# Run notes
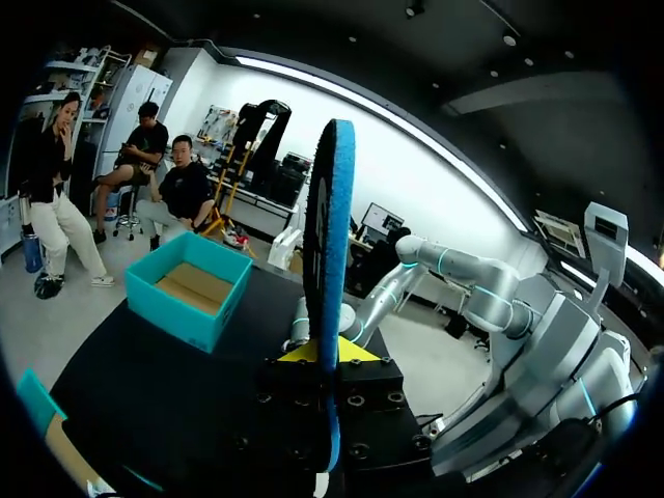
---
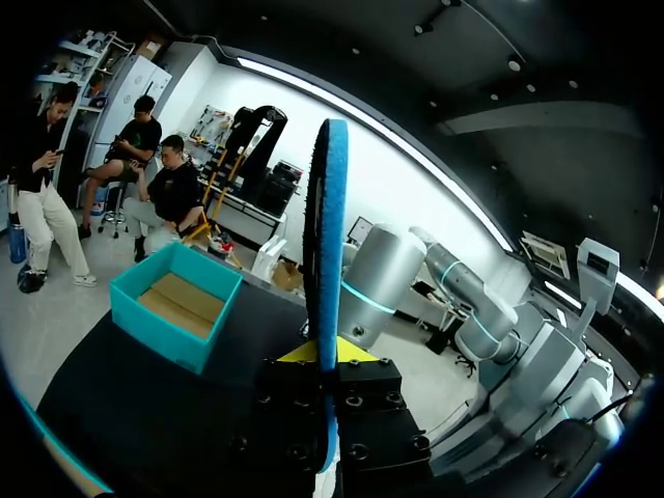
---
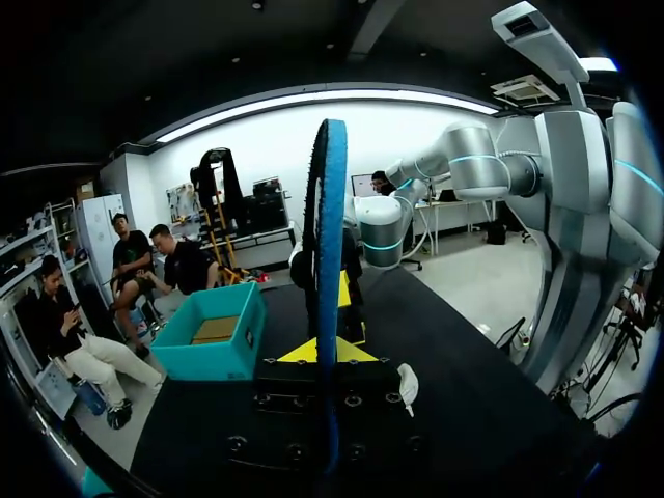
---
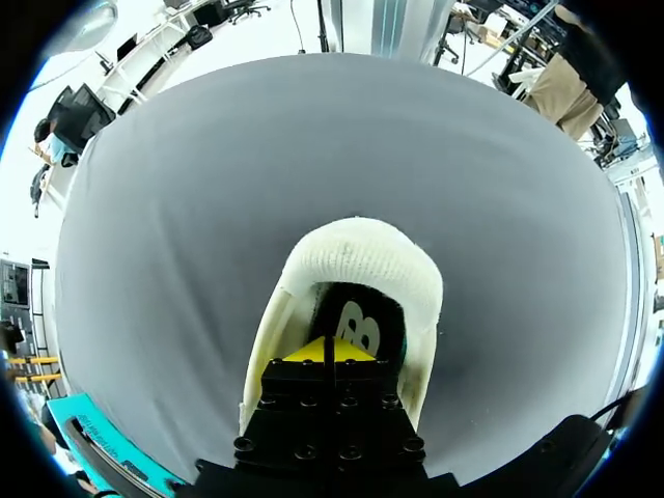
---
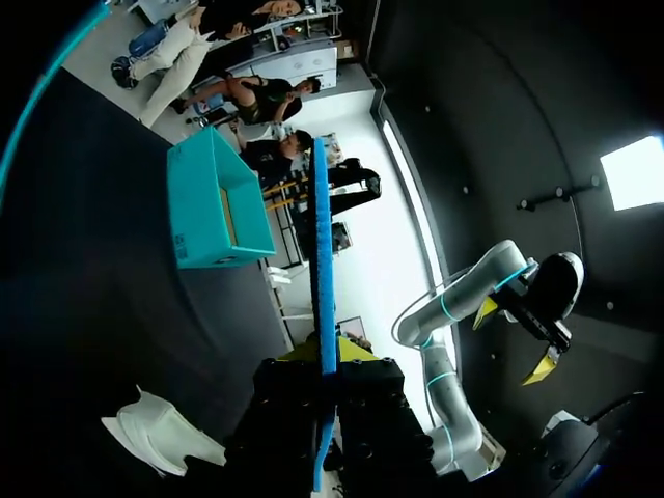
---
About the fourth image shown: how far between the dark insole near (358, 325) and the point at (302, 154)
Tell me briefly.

Estimated: 0.5 feet.

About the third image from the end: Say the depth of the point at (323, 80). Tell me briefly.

7.6 feet.

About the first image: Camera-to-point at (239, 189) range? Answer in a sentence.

The point at (239, 189) sits about 8.5 feet away.

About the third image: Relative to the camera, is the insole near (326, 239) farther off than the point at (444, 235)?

No

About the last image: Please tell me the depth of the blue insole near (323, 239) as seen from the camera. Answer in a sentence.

It's roughly 0.2 feet from the lens.

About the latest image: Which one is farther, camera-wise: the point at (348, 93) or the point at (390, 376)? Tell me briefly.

Farther: the point at (348, 93)

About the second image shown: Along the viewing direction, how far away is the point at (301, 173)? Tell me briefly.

Depth: 8.9 feet.

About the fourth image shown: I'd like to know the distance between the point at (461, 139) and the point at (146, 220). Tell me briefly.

Around 1.2 feet, point to point.

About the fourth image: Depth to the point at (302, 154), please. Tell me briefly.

0.6 feet or so.

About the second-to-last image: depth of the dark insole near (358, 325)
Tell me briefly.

0.4 feet or so.

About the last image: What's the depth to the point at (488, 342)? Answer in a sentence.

I'd say 9.2 feet.

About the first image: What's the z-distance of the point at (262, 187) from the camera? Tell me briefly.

Roughly 8.6 feet.

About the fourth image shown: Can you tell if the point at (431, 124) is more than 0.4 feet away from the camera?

Yes

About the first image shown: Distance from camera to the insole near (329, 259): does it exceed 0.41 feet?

No

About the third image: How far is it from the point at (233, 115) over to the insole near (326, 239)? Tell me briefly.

Straight line: 11.2 feet.

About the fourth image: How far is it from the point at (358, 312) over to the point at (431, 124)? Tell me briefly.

Estimated: 0.7 feet.

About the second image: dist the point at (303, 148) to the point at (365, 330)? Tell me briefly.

Roughly 10.0 feet.

